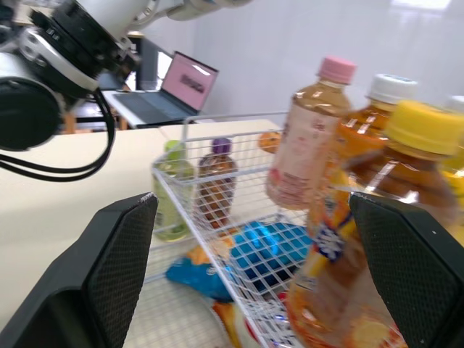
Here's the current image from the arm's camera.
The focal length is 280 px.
The white cap at <388, 88> is approximately 1.9 centimeters in width.
Along its longest axis, the white cap at <388, 88> measures 3.0 centimeters.
